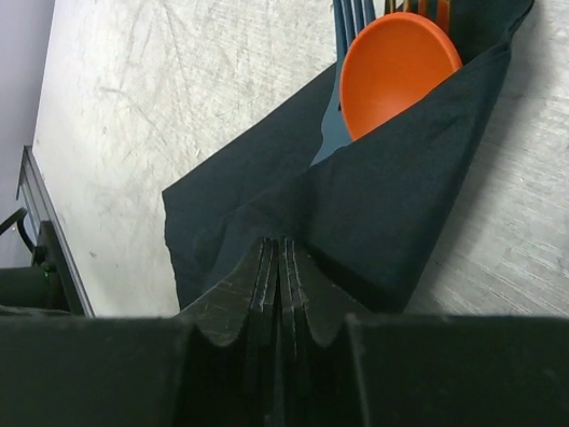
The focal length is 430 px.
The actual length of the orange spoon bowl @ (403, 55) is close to 4 centimetres.
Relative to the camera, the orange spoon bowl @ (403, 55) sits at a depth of 12 centimetres.
